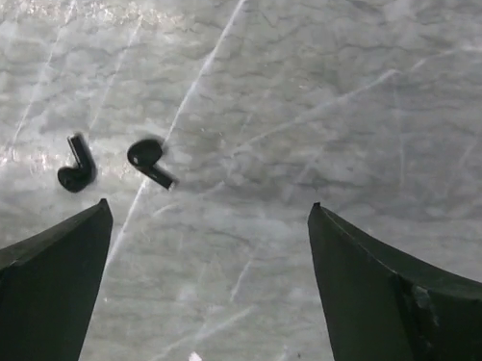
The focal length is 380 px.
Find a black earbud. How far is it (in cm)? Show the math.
Pixel: (144, 151)
Edge pixels: (140, 140), (157, 182)
Size in pixels = √((157 - 140)² + (182 - 140)²) = 45 px
Physical size ≈ 2.5 cm
Distance = focal length · physical size / size in pixels = 380 · 2.5 / 45 = 21.1 cm
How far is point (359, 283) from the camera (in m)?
0.076
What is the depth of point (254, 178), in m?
0.210
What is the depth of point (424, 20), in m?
0.184
